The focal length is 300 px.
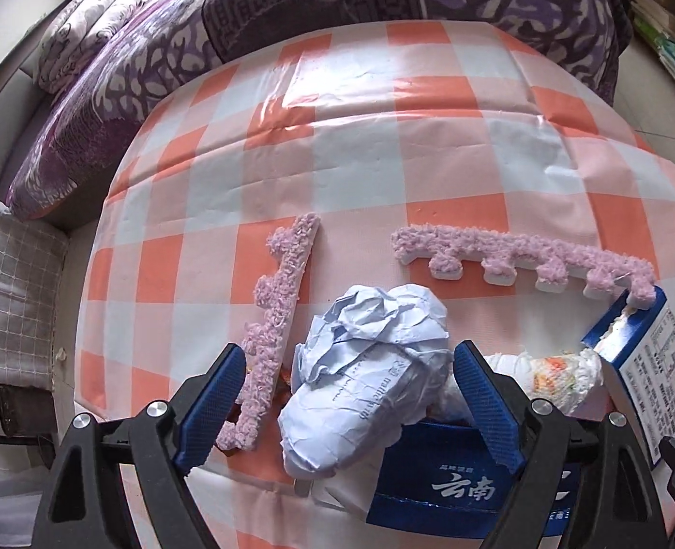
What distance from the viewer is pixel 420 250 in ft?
0.472

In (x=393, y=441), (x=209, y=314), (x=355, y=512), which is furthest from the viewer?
(x=209, y=314)

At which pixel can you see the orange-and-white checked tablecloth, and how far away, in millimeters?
[404,166], 164 millimeters

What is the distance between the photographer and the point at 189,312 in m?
0.193

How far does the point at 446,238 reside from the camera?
0.452ft

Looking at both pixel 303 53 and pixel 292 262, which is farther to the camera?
pixel 303 53

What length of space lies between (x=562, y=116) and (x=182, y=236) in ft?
1.002

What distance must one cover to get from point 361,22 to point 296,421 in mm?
364

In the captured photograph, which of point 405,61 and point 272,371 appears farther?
point 405,61

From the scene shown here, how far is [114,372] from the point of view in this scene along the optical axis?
209mm

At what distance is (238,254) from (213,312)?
0.042 meters

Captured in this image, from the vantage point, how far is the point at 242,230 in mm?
194

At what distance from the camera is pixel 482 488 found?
0.287ft

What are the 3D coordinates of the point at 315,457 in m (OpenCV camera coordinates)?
(-0.007, 0.054, 0.076)

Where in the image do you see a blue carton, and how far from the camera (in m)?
(453,476), 0.093 m

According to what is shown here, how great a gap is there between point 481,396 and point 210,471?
7.17 inches

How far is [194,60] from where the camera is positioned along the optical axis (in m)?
0.292

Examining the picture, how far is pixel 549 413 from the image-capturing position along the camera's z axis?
6.2 centimetres

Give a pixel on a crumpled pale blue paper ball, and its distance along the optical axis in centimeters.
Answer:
[366, 365], 9.7 centimeters

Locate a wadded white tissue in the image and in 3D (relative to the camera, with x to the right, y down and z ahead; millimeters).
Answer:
(549,374), at (90, 44, 98)

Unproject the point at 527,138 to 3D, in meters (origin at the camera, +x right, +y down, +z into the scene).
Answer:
(0.117, -0.084, 0.143)
